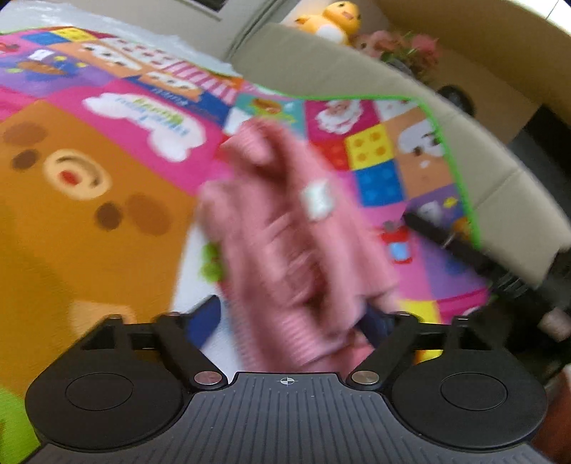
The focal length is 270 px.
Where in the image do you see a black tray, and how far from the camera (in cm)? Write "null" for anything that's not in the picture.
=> null
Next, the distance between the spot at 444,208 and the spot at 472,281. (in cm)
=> 14.0 cm
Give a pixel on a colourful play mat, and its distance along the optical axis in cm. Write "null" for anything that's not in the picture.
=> 106,232, 13.2 cm
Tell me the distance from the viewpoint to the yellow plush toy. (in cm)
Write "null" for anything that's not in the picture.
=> 96.2 cm
